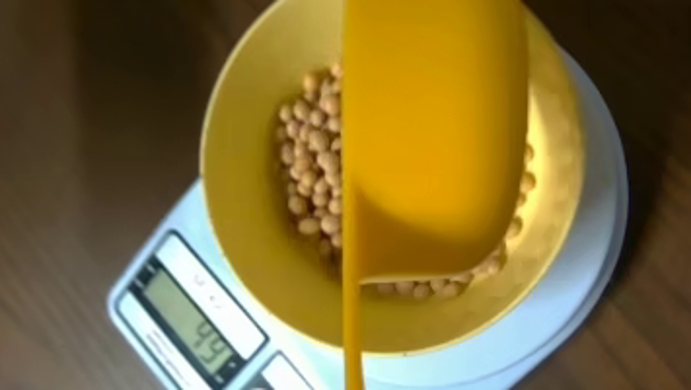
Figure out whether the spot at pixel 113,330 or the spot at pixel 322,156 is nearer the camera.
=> The spot at pixel 322,156, I think.
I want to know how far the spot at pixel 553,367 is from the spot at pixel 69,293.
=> The distance is about 24.0cm.
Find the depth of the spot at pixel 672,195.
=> Somewhere near 24.0cm.
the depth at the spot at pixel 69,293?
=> About 32.4cm from the camera.
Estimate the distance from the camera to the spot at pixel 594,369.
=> The spot at pixel 594,369 sits about 24.5cm away.
